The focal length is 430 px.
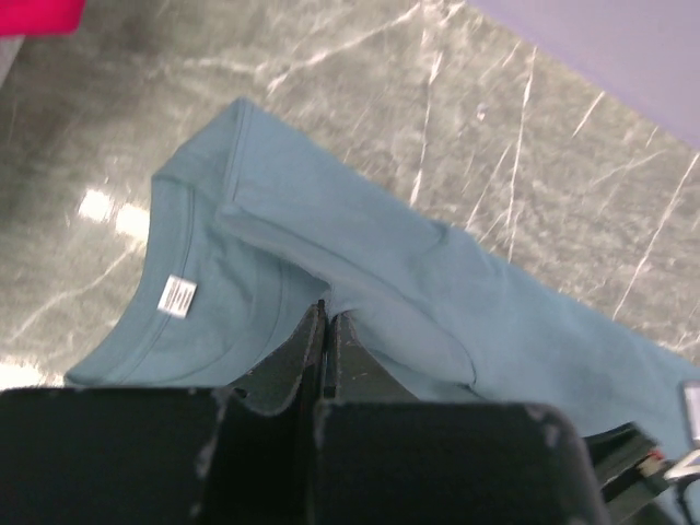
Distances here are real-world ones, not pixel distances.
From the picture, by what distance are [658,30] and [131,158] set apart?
44.1cm

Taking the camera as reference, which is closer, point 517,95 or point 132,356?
point 132,356

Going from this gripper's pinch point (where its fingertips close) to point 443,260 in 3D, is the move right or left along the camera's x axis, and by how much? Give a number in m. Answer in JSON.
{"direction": "right", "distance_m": 0.088}

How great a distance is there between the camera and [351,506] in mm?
29

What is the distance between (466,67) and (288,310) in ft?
0.893

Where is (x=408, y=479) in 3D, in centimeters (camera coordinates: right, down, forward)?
(0.4, 1.5, 3.0)

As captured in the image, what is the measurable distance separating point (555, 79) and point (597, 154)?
0.089 metres

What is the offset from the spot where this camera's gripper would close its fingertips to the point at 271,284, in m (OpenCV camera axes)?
(-0.053, -0.003, 0.182)

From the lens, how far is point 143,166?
1.007 ft

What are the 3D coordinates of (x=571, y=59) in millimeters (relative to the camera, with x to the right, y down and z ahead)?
(222, -204, 421)

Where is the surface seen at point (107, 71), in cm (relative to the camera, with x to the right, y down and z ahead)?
(-17.1, -13.7, 30.1)

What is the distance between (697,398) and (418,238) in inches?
8.48

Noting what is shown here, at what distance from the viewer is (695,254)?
1.566 feet

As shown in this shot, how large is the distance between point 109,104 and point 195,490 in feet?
1.107

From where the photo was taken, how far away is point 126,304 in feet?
0.991

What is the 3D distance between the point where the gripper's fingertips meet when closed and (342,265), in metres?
0.194

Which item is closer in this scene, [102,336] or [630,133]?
[102,336]

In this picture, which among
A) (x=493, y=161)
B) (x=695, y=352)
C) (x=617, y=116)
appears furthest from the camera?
(x=695, y=352)

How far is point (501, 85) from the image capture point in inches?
15.81

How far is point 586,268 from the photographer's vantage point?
0.429 m

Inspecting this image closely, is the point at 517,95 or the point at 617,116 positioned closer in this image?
the point at 517,95

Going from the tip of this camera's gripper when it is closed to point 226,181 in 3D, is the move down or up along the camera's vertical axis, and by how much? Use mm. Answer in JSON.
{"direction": "up", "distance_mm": 79}

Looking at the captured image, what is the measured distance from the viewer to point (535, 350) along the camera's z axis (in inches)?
15.98

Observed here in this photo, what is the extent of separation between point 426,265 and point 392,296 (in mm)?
42

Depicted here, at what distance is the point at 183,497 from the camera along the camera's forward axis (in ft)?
0.101

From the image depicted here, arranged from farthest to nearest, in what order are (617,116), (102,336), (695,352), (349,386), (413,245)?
(695,352), (617,116), (413,245), (102,336), (349,386)

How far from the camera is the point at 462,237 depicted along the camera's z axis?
38.0 centimetres
